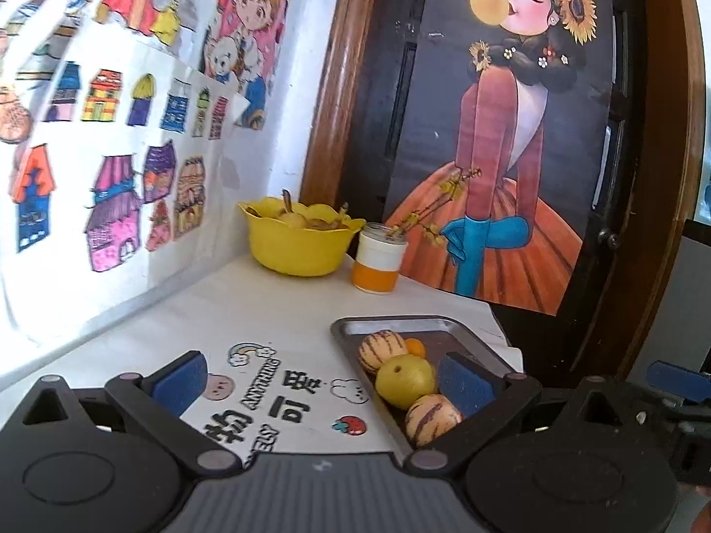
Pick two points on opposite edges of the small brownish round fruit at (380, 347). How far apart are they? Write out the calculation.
Physical span ≈ 5.0 cm
Opposite edges: (360, 361), (400, 336)
Span in pixels = √((400 − 360)² + (361 − 336)²) = 47 px
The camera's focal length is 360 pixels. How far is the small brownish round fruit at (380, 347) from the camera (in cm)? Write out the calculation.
Depth = focal length × physical span / span in pixels = 360 × 5.0 / 47 = 38.3 cm
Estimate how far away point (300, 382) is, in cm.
34.4
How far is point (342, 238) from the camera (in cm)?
57.9
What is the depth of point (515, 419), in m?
0.072
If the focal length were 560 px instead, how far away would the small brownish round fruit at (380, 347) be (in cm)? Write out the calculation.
Depth = focal length × physical span / span in pixels = 560 × 5.0 / 47 = 59.6 cm
